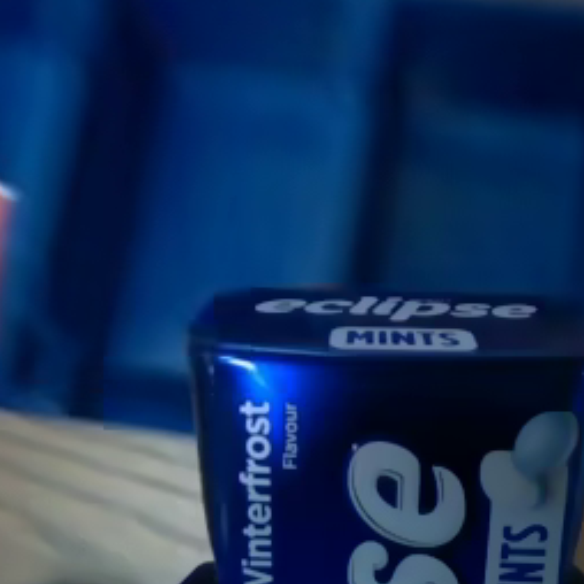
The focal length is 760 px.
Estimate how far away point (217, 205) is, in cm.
32.4
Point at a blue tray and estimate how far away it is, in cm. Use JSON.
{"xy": [251, 125], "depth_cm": 32.8}
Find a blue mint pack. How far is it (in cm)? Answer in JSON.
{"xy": [401, 412], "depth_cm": 6.6}
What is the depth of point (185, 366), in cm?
31.3
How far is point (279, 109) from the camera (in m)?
0.329
